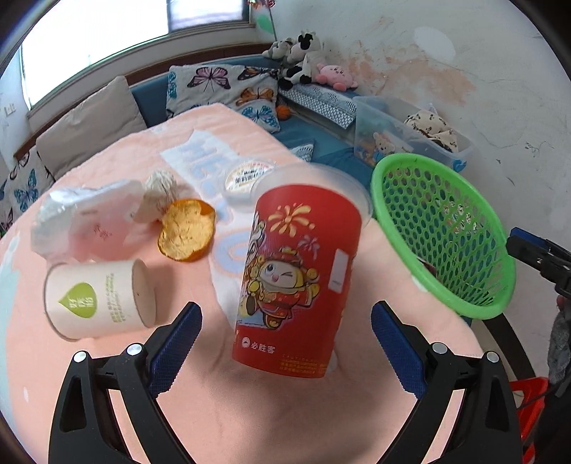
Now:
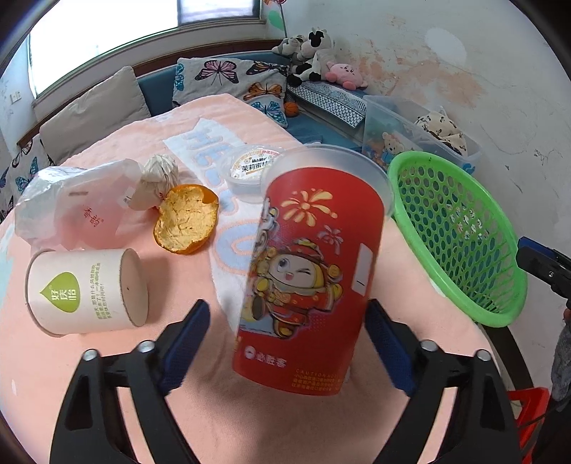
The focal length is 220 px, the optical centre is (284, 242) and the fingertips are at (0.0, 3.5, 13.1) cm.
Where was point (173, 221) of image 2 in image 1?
[175, 232]
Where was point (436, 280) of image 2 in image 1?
[418, 277]
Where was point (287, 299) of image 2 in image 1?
[274, 297]
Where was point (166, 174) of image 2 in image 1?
[166, 189]
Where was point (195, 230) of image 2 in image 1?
[195, 240]
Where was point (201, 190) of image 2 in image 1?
[199, 203]
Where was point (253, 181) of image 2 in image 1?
[245, 194]
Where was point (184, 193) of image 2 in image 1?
[184, 207]
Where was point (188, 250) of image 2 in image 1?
[189, 258]
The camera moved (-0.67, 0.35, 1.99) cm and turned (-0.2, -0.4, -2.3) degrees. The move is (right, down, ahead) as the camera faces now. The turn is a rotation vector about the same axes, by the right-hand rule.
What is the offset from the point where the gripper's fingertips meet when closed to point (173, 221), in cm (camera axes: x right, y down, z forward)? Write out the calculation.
Match in image 1: (175, 232)
Lens distortion: small
With the camera's turn undone = (175, 232) rotated by (0.2, 0.4, 2.3) degrees = (177, 227)
Shift in y = 227 - 221 = 6 px, too small to triangulate
Depth: about 16.5 cm
Right of the camera: about -9.2 cm
Down from the camera: about -1.7 cm
From the fingertips = (right, down, depth) - fingertips = (-9.2, -1.7, 16.5) - (0.0, 3.5, 13.1) = (-9.2, -5.2, 3.4) cm
Is that point where the fingertips would close? no
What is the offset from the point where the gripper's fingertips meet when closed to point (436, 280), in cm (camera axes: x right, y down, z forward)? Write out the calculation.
Match in image 1: (418, 277)
Lens distortion: too large to triangulate
Depth: about 15.2 cm
Right of the camera: about 12.8 cm
Down from the camera: about 3.2 cm
From the fingertips = (right, down, depth) - fingertips = (12.8, 3.2, 15.2) - (0.0, 3.5, 13.1) = (12.8, -0.3, 2.1) cm
Is that point where the fingertips would close? no
